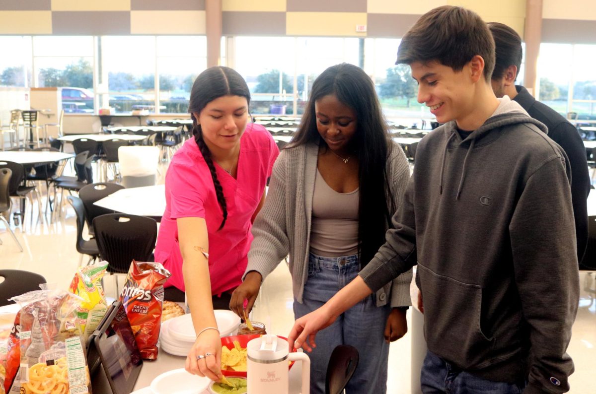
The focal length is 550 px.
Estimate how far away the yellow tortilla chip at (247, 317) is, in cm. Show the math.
Edges: (244, 300), (250, 331)
Physical size ≈ 8.9 cm
Apparent size = √((250 - 244)² + (331 - 300)²) = 32 px
Depth = focal length · physical size / apparent size = 550 · 8.9 / 32 = 153.0 cm
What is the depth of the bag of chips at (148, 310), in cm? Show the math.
Edges: (157, 262), (142, 358)
Physical size ≈ 25.9 cm
Apparent size = √((157 - 142)² + (358 - 262)²) = 97 px
Depth = focal length · physical size / apparent size = 550 · 25.9 / 97 = 146.9 cm
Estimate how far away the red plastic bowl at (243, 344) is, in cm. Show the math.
Edges: (222, 368), (292, 366)
Physical size ≈ 17.9 cm
Apparent size = √((292 - 222)² + (368 - 366)²) = 70 px
Depth = focal length · physical size / apparent size = 550 · 17.9 / 70 = 140.6 cm
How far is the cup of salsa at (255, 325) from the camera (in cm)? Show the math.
Edges: (238, 329), (265, 328)
Physical size ≈ 7.5 cm
Apparent size = √((265 - 238)² + (329 - 328)²) = 27 px
Depth = focal length · physical size / apparent size = 550 · 7.5 / 27 = 152.8 cm
